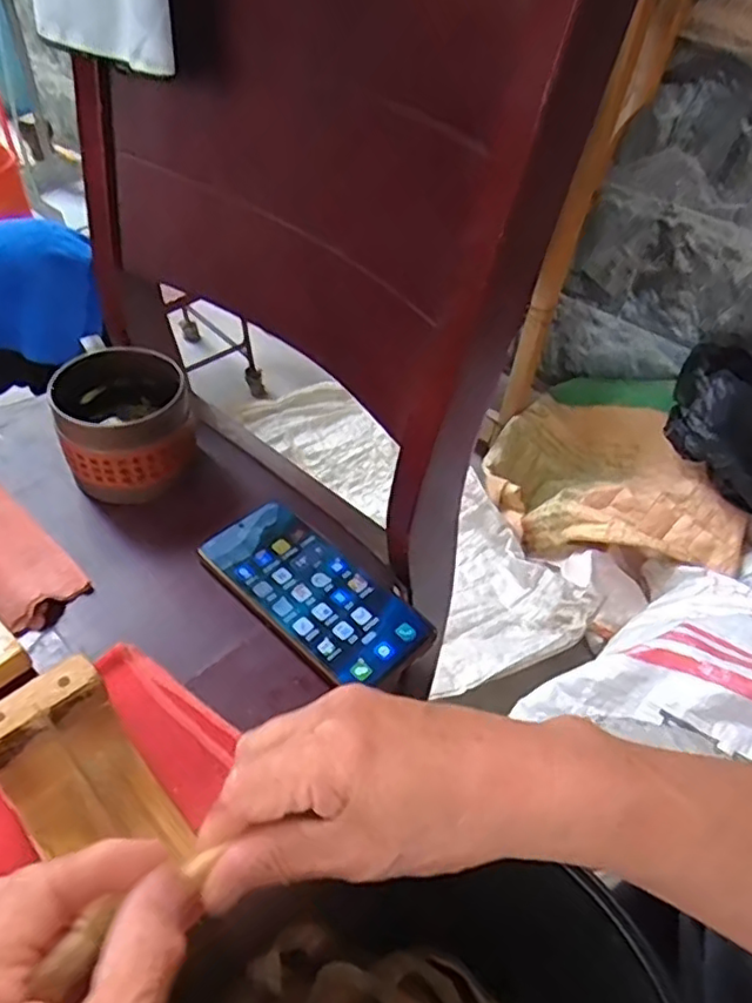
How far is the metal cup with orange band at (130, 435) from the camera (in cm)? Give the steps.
Edges: (120, 347), (120, 505)
True size across the line of sight ~ 11.8 cm
Size in the image = 505 - 347 = 158 px
Focal length ~ 690 px
Distance = focal length * true size / size in the image = 690 * 11.8 / 158 = 51.5 cm
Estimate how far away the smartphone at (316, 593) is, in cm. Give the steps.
Edges: (235, 522), (400, 668)
True size across the line of sight ~ 14.9 cm
Size in the image = sqrt((400 - 235)**2 + (668 - 522)**2) = 220 px
Distance = focal length * true size / size in the image = 690 * 14.9 / 220 = 46.7 cm
